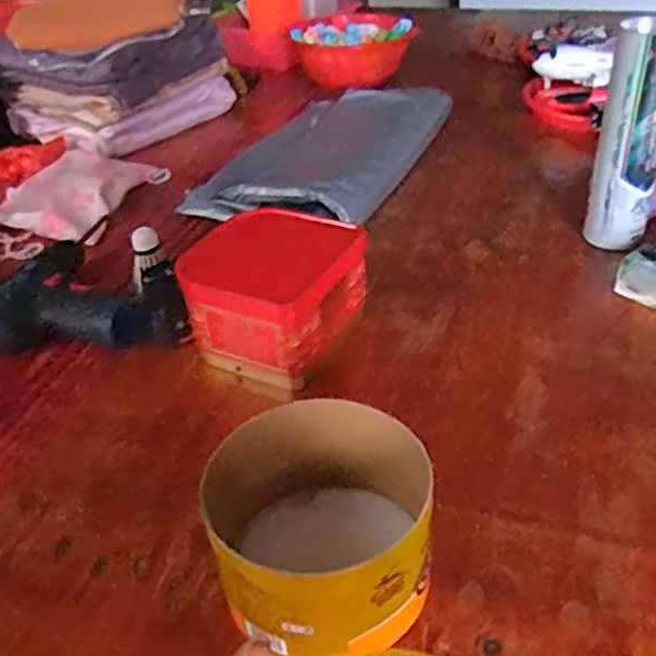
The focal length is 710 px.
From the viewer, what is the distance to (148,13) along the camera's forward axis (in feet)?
3.933

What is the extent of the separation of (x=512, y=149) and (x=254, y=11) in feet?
2.222

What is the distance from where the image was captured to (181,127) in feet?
3.799

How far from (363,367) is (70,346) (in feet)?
0.967

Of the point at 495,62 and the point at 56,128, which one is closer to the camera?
the point at 56,128

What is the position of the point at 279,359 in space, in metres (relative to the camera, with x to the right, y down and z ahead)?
(-0.042, 0.027, 0.612)

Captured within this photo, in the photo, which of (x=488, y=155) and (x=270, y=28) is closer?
(x=488, y=155)

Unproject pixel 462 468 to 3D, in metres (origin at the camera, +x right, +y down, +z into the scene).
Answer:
(0.104, 0.109, 0.543)

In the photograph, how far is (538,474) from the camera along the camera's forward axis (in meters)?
0.534

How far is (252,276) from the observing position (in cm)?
62.2

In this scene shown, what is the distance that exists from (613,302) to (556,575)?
13.32 inches

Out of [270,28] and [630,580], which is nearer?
[630,580]

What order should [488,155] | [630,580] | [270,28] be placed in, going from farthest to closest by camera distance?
[270,28] → [488,155] → [630,580]

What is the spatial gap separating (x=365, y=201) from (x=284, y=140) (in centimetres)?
28.3

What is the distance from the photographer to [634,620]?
1.428ft

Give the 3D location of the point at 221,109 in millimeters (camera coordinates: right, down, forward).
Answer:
(-178, -366, 1199)

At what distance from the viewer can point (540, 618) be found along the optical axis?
0.442m

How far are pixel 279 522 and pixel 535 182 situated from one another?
0.637m

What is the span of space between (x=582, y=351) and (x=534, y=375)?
61mm

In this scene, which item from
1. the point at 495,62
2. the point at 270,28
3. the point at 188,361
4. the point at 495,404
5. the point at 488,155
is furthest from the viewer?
the point at 270,28

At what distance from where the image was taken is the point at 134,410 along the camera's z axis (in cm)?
64.2

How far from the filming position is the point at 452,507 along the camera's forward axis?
0.513 m

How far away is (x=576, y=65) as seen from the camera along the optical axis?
1.085 meters
